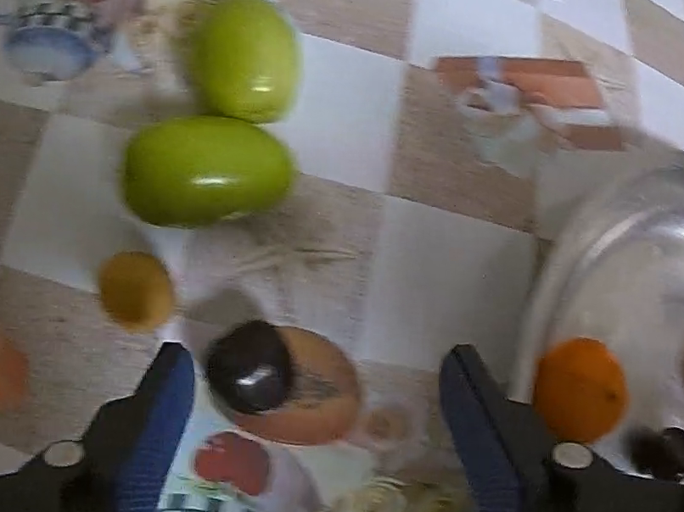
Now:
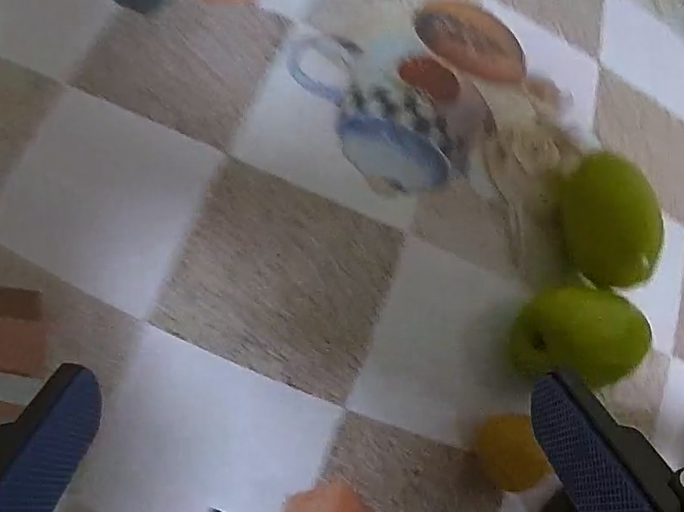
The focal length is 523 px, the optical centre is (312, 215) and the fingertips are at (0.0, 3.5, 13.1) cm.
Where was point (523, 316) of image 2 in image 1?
[127, 158]
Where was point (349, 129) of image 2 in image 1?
[14, 42]
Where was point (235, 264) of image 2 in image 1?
out of view
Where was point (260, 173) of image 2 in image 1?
out of view
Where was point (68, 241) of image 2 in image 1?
out of view
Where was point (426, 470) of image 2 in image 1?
[69, 317]
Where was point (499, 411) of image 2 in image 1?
[117, 252]
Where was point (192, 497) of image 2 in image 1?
out of view
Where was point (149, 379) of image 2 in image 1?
out of view
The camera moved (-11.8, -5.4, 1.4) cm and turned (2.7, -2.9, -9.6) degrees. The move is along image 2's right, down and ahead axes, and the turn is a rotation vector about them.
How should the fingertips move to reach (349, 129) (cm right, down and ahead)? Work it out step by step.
In image 1: (14, 42)
Lens distortion: too large to triangulate
Depth by eye ≈ 18.4 cm
Right of the camera = (x - centre x) × depth / focal length = (349 - 312) × 18.4 / 523 = 1.3 cm
Down from the camera = (y - centre y) × depth / focal length = (129 - 215) × 18.4 / 523 = -3.0 cm
Offset = (right, down, depth) - fingertips = (1.3, -3.0, 18.4) - (0.0, 3.5, 13.1) = (1.3, -6.5, 5.3) cm
Would the fingertips close on that exact spot? no
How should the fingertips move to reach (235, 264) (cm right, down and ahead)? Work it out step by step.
In image 1: out of view, so can't triangulate
Depth by eye ≈ 16.3 cm
Right of the camera = (x - centre x) × depth / focal length = (235 - 312) × 16.3 / 523 = -2.4 cm
Down from the camera = (y - centre y) × depth / focal length = (264 - 215) × 16.3 / 523 = 1.5 cm
Offset = (right, down, depth) - fingertips = (-2.4, 1.5, 16.3) - (0.0, 3.5, 13.1) = (-2.4, -2.0, 3.2) cm
Would the fingertips close on that exact spot? no
